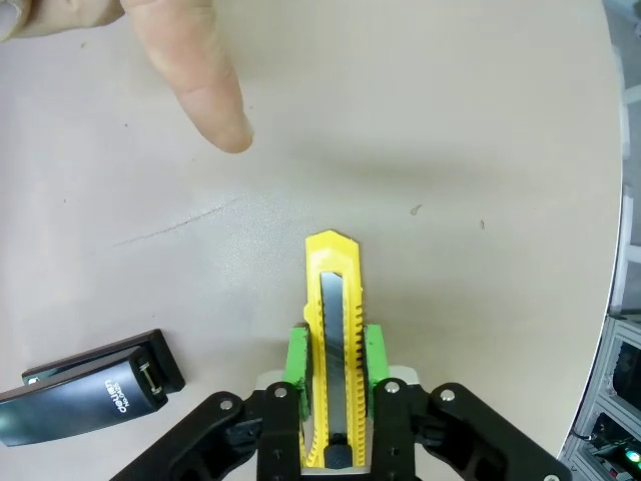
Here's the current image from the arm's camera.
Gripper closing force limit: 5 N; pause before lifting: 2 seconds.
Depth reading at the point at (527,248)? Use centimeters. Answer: 15.9 centimetres.
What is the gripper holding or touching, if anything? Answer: The gripper is holding a yellow utility knife between its green-padded fingers.
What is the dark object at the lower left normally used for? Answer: Stapling sheets of paper together.
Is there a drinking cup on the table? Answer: No, there isn't.
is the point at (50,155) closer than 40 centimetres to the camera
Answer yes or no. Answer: yes
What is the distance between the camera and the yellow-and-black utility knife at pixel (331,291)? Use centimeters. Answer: The yellow-and-black utility knife at pixel (331,291) sits about 15.4 centimetres away.
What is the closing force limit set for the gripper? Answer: The closing force limit is 5 N.
